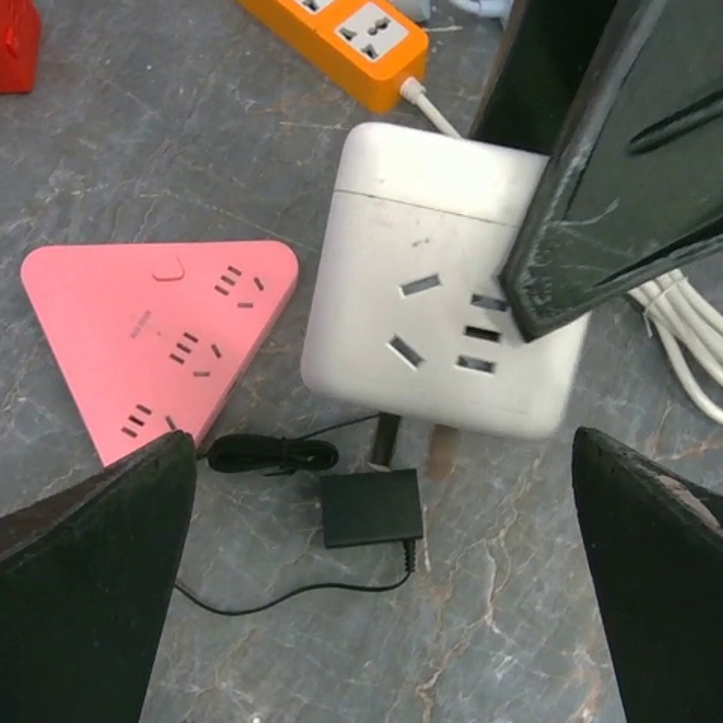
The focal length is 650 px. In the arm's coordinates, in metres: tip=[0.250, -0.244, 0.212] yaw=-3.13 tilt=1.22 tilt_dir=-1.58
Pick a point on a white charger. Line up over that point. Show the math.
White charger: at (417, 353)
Spot straight below the gripper: (381, 444)
Gap right in the picture ≈ 0.006 m
Gap up in the picture ≈ 0.013 m
Picture right, in the arm's axes = (cos(yaw), sin(yaw)) = (cos(-3.13), sin(-3.13)) = (-1.000, -0.012)
Picture up, in the arm's axes = (-sin(yaw), cos(yaw)) = (0.012, -1.000)
Move = gap right × picture right + gap up × picture up = 0.006 × (-1.000, -0.012) + 0.013 × (0.012, -1.000) = (-0.006, -0.013) m
Goal = tip + move = (0.250, -0.244) + (-0.006, -0.013) = (0.244, -0.257) m
Distance to move = √((-0.006)² + (-0.013)²) = 0.014 m
Lined up to begin with (within 0.02 m)? 0.014 < 0.02, so yes
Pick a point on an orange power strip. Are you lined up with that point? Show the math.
Orange power strip: at (354, 36)
Spot straight below the gripper: (381, 444)
Gap right in the picture ≈ -0.008 m
Gap up in the picture ≈ 0.285 m
Picture right, in the arm's axes = (cos(yaw), sin(yaw)) = (cos(-3.13), sin(-3.13)) = (-1.000, -0.012)
Picture up, in the arm's axes = (-sin(yaw), cos(yaw)) = (0.012, -1.000)
Move = gap right × picture right + gap up × picture up = -0.008 × (-1.000, -0.012) + 0.285 × (0.012, -1.000) = (0.011, -0.285) m
Goal = tip + move = (0.250, -0.244) + (0.011, -0.285) = (0.261, -0.529) m
Distance to move = √(0.011² + (-0.285)²) = 0.285 m
Lined up (within 0.02 m)? 0.285 ≥ 0.02, so no
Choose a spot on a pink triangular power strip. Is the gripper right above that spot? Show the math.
Pink triangular power strip: at (155, 312)
Spot straight below the gripper: (381, 444)
Gap right in the picture ≈ -0.104 m
Gap up in the picture ≈ 0.099 m
Picture right, in the arm's axes = (cos(yaw), sin(yaw)) = (cos(-3.13), sin(-3.13)) = (-1.000, -0.012)
Picture up, in the arm's axes = (-sin(yaw), cos(yaw)) = (0.012, -1.000)
Move = gap right × picture right + gap up × picture up = -0.104 × (-1.000, -0.012) + 0.099 × (0.012, -1.000) = (0.105, -0.098) m
Goal = tip + move = (0.250, -0.244) + (0.105, -0.098) = (0.355, -0.342) m
Distance to move = √(0.105² + (-0.098)²) = 0.144 m
Lined up (within 0.02 m)? 0.144 ≥ 0.02, so no
